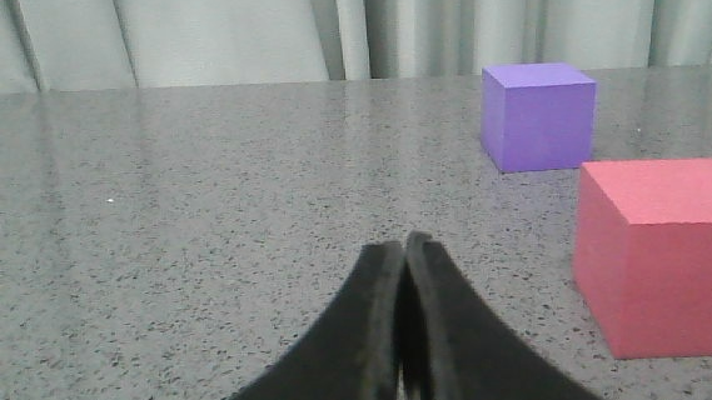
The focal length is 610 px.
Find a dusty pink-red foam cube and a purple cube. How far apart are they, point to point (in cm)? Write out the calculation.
Dusty pink-red foam cube: at (682, 249), depth: about 22.2 cm
Purple cube: at (538, 106), depth: about 39.7 cm
Offset across the image: about 6.2 cm
Depth offset = 39.7 - 22.2 = 17.5 cm
Straight-line distance = sqrt(offset across the image^2 + depth offset^2) = sqrt(6.2^2 + 17.5^2) = 18.6 cm
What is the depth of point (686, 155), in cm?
43.3
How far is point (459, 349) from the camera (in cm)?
7.8
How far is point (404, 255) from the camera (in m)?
0.119
